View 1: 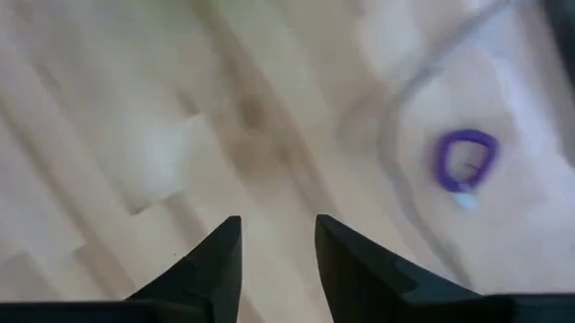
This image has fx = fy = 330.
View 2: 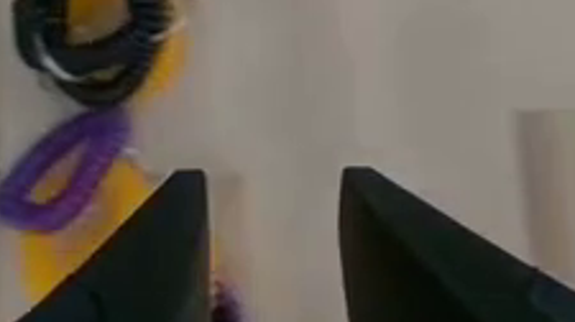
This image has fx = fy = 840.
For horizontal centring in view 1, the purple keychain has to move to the left.
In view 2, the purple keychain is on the left.
